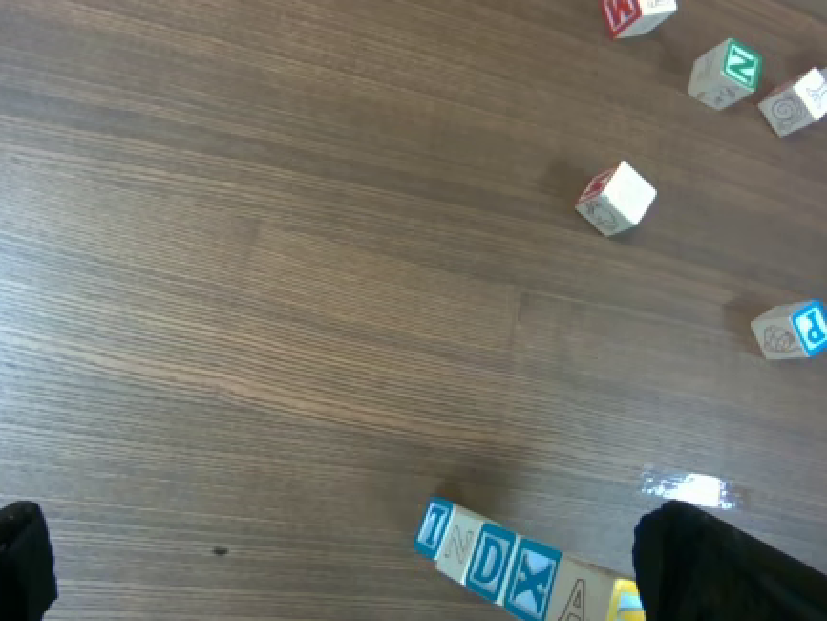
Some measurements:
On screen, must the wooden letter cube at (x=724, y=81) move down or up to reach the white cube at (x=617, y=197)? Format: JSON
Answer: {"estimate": "down"}
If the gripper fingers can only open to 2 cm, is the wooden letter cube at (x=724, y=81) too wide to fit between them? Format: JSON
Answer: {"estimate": true}
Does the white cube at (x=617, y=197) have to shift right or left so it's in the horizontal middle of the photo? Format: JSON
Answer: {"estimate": "left"}
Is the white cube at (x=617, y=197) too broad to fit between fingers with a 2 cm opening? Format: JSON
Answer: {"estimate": true}
